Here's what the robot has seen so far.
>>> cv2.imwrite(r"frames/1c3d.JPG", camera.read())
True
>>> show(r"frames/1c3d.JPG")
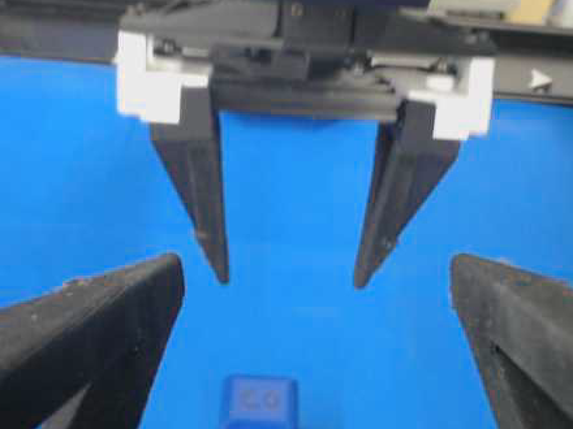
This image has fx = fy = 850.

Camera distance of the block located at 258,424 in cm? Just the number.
41.8
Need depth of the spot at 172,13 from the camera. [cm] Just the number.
27.1
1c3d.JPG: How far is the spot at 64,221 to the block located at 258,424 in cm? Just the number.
25.6
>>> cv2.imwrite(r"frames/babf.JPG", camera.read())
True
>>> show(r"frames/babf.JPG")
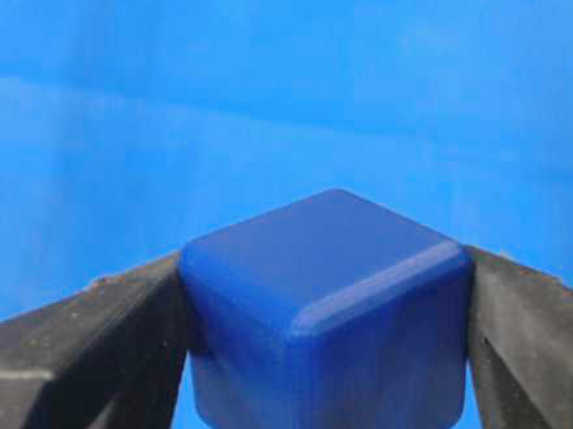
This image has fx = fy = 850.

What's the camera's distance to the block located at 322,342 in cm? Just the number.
12.9
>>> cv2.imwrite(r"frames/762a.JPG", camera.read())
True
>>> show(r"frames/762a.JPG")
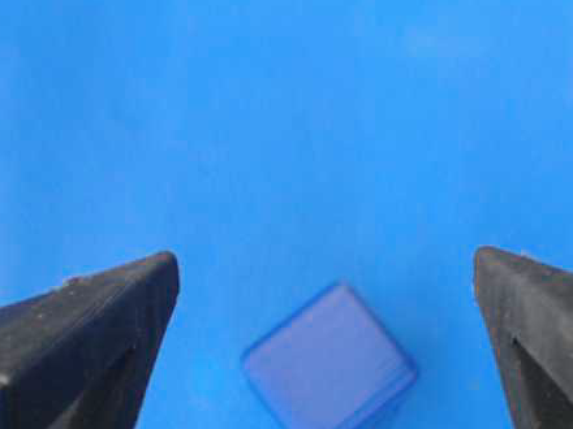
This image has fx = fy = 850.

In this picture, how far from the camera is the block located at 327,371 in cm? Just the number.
23.1
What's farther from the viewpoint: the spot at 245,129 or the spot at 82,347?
spot at 245,129
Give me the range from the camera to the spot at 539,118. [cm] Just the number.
31.2
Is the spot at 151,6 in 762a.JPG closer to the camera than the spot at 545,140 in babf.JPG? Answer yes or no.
yes
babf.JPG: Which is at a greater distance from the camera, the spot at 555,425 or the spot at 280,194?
spot at 280,194
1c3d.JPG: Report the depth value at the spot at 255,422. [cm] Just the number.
41.8
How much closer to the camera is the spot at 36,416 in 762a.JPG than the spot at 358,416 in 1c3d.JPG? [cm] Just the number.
39.3
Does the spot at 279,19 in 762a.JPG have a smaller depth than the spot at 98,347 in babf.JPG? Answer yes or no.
no
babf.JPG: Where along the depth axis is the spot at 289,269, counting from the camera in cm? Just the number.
14.3
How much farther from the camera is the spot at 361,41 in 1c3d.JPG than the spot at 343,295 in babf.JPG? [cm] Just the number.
13.2
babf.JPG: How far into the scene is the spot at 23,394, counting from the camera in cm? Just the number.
8.5
